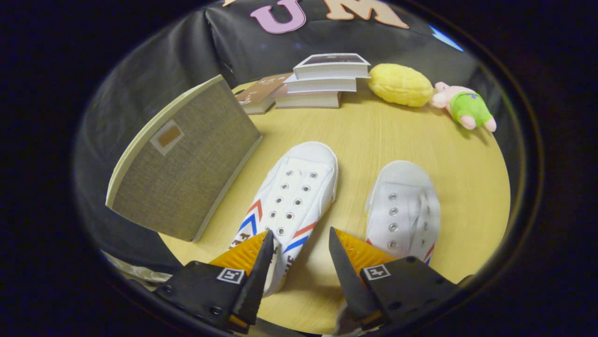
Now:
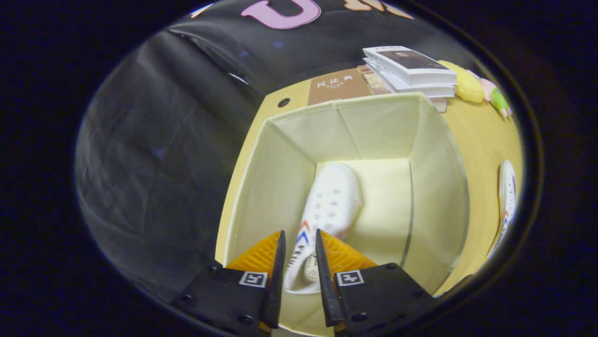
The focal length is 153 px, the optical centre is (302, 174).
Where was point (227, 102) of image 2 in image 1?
hidden
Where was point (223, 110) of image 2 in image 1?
hidden
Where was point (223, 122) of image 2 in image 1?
hidden
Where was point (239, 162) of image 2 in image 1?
hidden
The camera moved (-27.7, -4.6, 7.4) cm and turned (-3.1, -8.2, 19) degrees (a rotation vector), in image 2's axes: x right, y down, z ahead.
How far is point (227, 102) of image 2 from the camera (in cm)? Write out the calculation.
In image 1: hidden, so can't triangulate
Estimated depth ~ 59.1 cm
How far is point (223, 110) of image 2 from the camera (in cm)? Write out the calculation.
In image 1: hidden, so can't triangulate
Estimated depth ~ 58.9 cm
